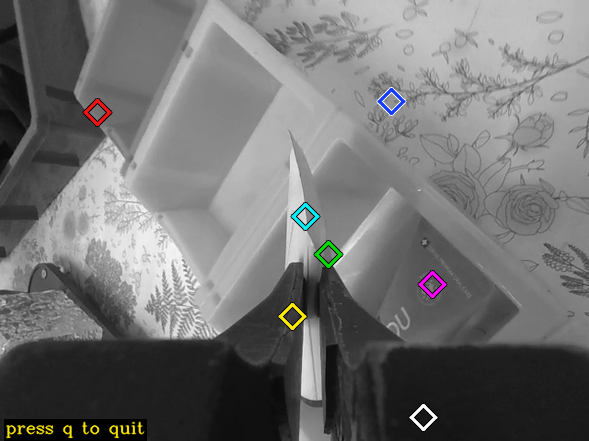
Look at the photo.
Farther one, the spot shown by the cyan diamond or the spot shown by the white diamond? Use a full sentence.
Between the spot shown by the cyan diamond and the spot shown by the white diamond, the more distant from the lens is the spot shown by the cyan diamond.
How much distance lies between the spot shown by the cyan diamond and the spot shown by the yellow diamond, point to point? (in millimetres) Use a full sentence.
As the crow flies, the spot shown by the cyan diamond to the spot shown by the yellow diamond is 50mm.
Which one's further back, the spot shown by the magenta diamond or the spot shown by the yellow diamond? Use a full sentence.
Between the spot shown by the magenta diamond and the spot shown by the yellow diamond, the one lying at greater depth is the spot shown by the magenta diamond.
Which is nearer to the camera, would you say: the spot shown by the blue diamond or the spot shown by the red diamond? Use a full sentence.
Depth-wise, of the spot shown by the blue diamond and the spot shown by the red diamond, the nearer is the spot shown by the blue diamond.
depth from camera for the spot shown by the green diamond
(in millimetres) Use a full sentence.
From the viewpoint of this photo, the spot shown by the green diamond is 145mm away.
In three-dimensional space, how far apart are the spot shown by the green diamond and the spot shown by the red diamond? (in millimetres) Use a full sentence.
The actual distance between the spot shown by the green diamond and the spot shown by the red diamond is close to 310mm.
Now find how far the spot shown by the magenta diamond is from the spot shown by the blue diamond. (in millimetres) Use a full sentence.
As the crow flies, the spot shown by the blue diamond to the spot shown by the magenta diamond is 132mm.
